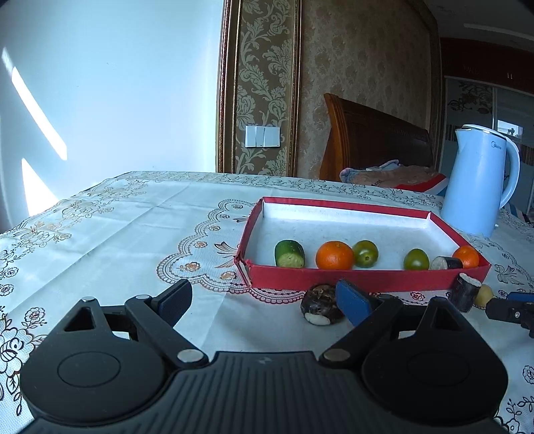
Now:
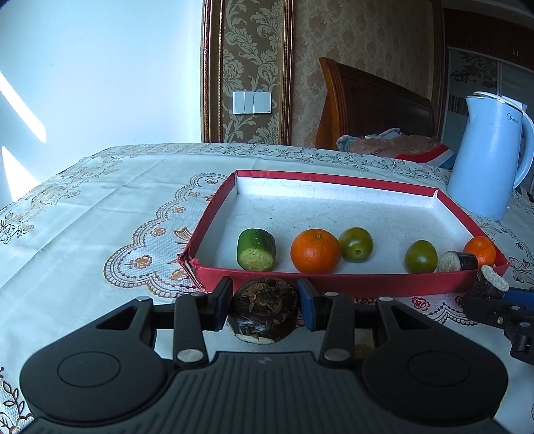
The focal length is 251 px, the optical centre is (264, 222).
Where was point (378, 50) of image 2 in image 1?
[378, 84]
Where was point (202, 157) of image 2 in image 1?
[223, 185]
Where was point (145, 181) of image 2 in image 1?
[176, 204]
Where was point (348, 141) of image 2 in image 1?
[351, 174]
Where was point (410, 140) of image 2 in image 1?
[409, 171]
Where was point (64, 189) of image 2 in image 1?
[96, 205]
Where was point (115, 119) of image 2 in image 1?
[136, 145]
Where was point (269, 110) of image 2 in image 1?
[277, 144]
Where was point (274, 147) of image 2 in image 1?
[286, 179]
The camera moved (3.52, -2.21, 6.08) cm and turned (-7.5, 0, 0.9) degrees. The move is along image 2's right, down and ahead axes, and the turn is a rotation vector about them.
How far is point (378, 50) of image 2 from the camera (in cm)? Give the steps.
Match in image 1: (378, 84)
Lens distortion: too large to triangulate
Depth: about 128.5 cm
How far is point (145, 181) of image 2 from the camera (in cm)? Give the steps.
Match in image 1: (176, 204)
Lens distortion: too large to triangulate
Depth: about 39.2 cm
